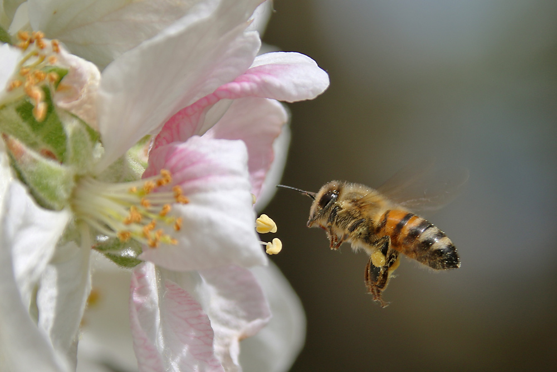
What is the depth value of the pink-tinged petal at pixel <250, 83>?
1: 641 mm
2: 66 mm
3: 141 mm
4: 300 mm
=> 2
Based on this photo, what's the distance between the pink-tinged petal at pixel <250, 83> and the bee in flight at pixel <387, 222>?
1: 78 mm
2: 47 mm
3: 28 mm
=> 3
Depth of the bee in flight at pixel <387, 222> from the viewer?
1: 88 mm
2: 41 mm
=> 1
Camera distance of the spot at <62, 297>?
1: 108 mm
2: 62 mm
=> 2
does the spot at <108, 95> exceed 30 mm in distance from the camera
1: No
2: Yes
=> 2
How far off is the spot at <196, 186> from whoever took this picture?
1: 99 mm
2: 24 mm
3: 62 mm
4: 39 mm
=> 3
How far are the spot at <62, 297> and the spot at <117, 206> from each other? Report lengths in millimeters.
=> 7 mm
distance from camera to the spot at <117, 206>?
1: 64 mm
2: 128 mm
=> 1
